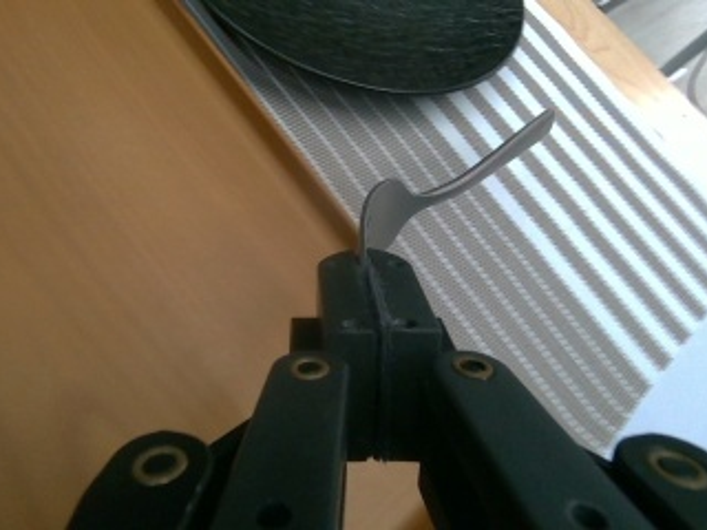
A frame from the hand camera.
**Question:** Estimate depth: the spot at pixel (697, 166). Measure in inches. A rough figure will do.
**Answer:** 13 in

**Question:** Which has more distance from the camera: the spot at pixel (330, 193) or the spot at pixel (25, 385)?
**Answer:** the spot at pixel (330, 193)

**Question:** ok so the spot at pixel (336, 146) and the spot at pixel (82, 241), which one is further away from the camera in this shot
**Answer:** the spot at pixel (336, 146)

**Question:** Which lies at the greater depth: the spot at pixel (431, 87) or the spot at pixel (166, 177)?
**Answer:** the spot at pixel (431, 87)

